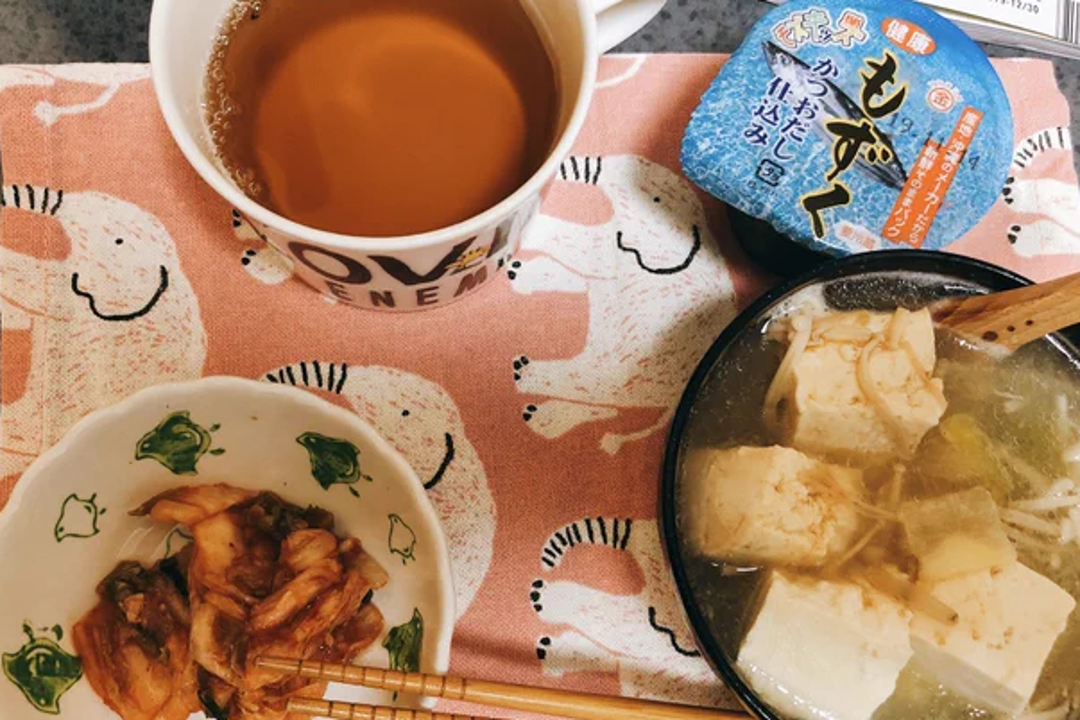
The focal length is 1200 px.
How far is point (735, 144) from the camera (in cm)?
29.8
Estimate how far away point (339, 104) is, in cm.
27.4
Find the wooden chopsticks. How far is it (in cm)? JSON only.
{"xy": [552, 702], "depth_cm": 27.9}
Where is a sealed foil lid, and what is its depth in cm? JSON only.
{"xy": [853, 126], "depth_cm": 30.2}
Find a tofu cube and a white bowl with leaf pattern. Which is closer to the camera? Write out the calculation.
Tofu cube: at (826, 651), depth ≈ 26.2 cm
White bowl with leaf pattern: at (99, 534), depth ≈ 28.9 cm
Compare the depths: 26.2 < 28.9
Closer: tofu cube
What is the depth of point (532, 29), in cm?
27.5
